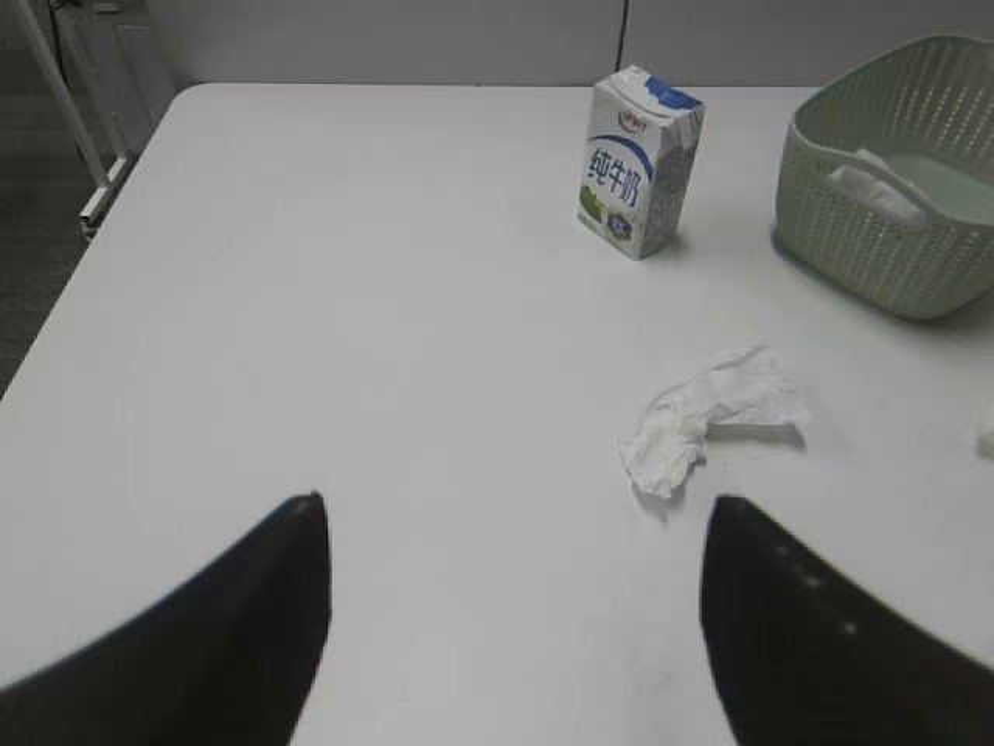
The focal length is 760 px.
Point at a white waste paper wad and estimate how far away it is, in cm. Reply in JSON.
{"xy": [743, 389], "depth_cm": 43.1}
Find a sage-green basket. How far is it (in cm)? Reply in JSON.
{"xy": [917, 108], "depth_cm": 57.6}
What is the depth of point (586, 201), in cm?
54.6
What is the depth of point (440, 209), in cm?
57.3
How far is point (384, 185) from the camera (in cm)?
59.3
